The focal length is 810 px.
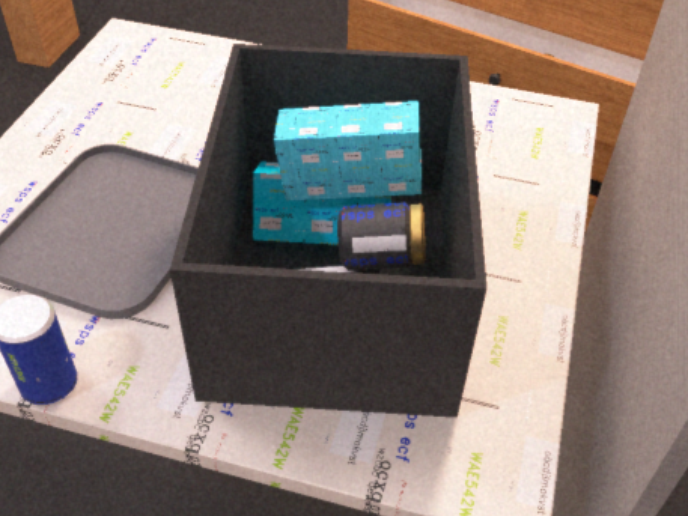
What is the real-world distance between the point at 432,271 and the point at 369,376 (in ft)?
0.808

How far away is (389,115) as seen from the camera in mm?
965

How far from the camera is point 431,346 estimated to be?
82.9 cm

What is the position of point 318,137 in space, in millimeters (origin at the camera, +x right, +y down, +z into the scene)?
(-30, -140, 948)

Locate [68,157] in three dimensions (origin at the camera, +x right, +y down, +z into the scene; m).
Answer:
(-0.414, -0.152, 1.224)

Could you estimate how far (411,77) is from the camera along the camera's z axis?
1.056 m

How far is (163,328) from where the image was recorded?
0.999 metres

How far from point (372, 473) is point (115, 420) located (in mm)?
294

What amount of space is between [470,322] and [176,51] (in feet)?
2.853

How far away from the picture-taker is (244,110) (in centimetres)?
110.7

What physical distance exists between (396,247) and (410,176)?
4.15 inches

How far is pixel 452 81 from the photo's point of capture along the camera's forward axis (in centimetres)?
105.7

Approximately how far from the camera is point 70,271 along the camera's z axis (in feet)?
3.470

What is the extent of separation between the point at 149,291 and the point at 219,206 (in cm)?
16.7

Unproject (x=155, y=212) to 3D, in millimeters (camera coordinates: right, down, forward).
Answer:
(-264, -63, 1139)

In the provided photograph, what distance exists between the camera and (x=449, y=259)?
3.326 feet

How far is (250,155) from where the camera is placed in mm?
1164
